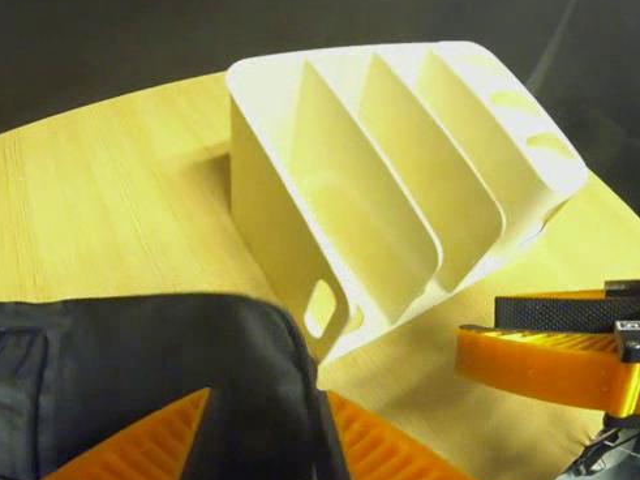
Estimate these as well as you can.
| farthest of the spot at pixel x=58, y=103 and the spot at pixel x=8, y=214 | the spot at pixel x=58, y=103 |
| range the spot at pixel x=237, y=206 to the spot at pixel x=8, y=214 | 299 mm |
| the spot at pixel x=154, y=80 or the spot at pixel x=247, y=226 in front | the spot at pixel x=247, y=226 |
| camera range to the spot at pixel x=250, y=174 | 359 mm |
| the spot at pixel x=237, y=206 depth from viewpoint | 434 mm |
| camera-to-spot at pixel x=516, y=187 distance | 404 mm |
